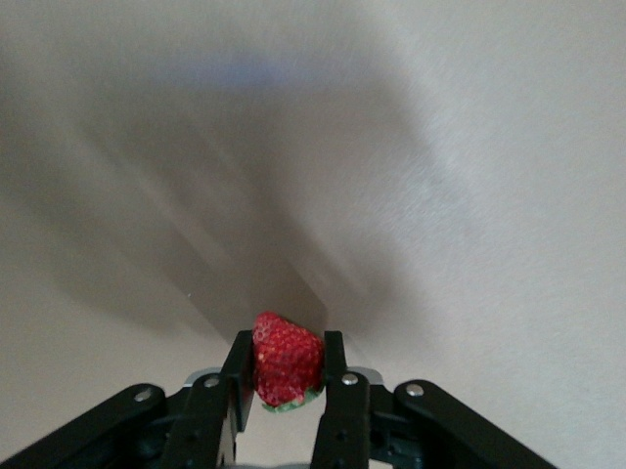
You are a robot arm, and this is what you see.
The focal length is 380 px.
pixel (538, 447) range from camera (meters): 0.164
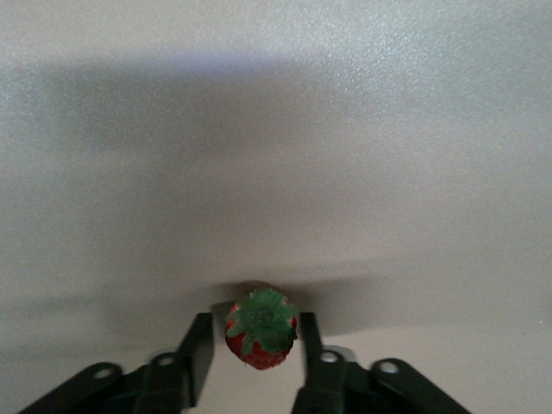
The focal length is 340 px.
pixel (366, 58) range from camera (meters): 0.117
